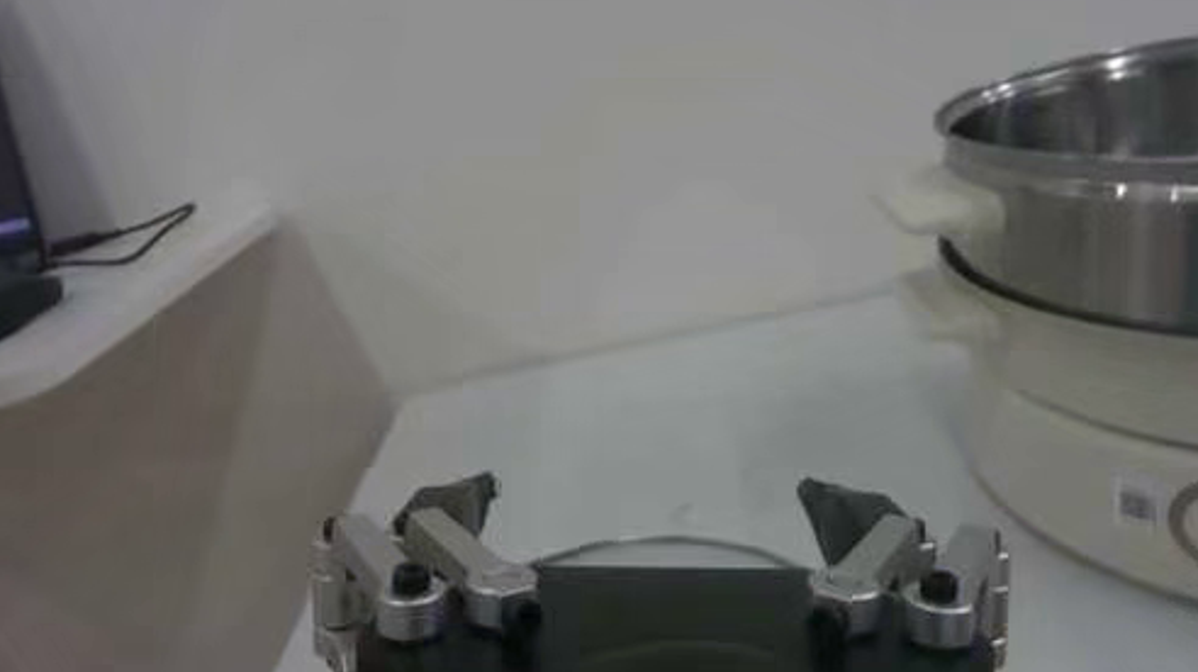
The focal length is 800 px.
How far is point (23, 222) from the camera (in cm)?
66.6
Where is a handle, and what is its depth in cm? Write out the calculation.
Position in the image: (936, 203)
Endpoints: (875, 199), (999, 199)
Size in pixels = 999 - 875 = 124 px
Physical size ≈ 6.6 cm
Depth = focal length · physical size / size in pixels = 800 · 6.6 / 124 = 42.6 cm
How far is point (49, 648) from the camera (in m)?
0.884
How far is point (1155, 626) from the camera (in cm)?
37.3
